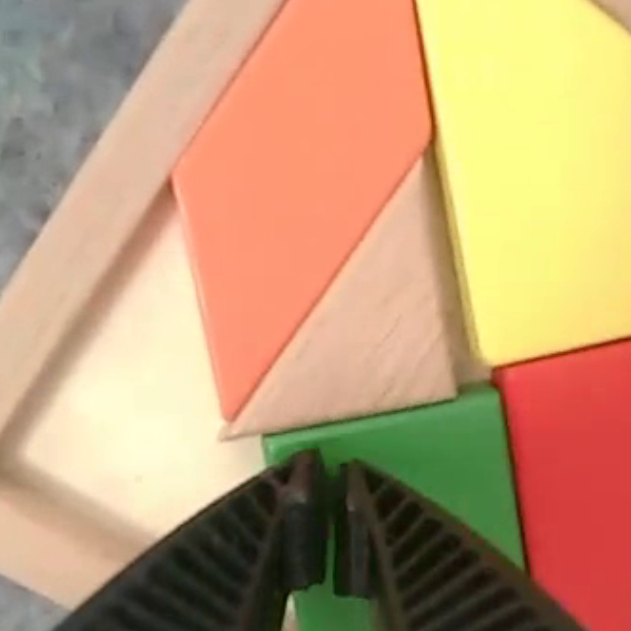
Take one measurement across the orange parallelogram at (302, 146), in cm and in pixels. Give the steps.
True span ~ 2.6 cm
Edges: (225, 95), (386, 203)
Span in pixels = sqrt((386 - 225)**2 + (203 - 95)**2) = 194 px
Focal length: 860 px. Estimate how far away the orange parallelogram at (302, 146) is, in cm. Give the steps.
Distance from the camera = focal length * true span / span in pixels = 860 * 2.6 / 194 = 11.5 cm
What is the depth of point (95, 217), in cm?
11.6
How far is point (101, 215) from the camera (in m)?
0.116
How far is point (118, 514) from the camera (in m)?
0.129
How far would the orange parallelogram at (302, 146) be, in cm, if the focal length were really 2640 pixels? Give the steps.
Distance from the camera = focal length * true span / span in pixels = 2640 * 2.6 / 194 = 35.4 cm
